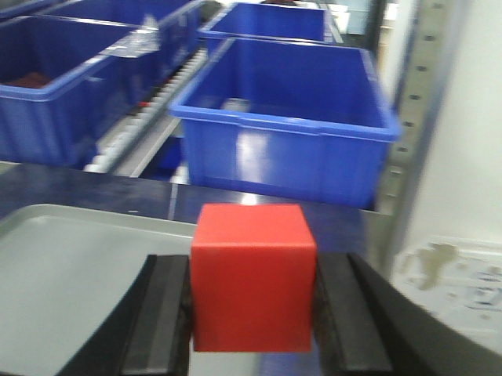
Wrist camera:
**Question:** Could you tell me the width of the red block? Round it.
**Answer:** roughly 0.03 meters

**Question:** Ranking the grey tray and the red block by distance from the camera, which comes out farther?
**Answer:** The farther one is the grey tray.

